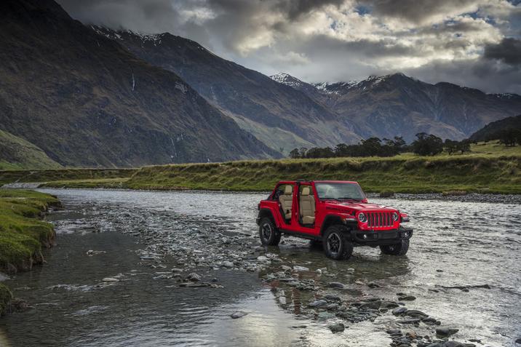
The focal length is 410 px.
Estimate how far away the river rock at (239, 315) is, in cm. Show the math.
Opposite edges: (229, 316), (247, 312)
Physical size: about 38.2 cm
Size in the image = sqrt((247 - 229)^2 + (316 - 312)^2) = 18 px
Depth = focal length * physical size / size in the image = 410 * 38.2 / 18 = 870.1 cm
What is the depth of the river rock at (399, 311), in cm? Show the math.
Opposite edges: (391, 310), (408, 311)
Physical size: about 34.9 cm
Size in the image = sqrt((408 - 391)^2 + (311 - 310)^2) = 17 px
Depth = focal length * physical size / size in the image = 410 * 34.9 / 17 = 841.7 cm
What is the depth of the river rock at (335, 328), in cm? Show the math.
Opposite edges: (328, 329), (345, 326)
Physical size: about 32.0 cm
Size in the image = sqrt((345 - 328)^2 + (329 - 326)^2) = 17 px
Depth = focal length * physical size / size in the image = 410 * 32.0 / 17 = 771.8 cm
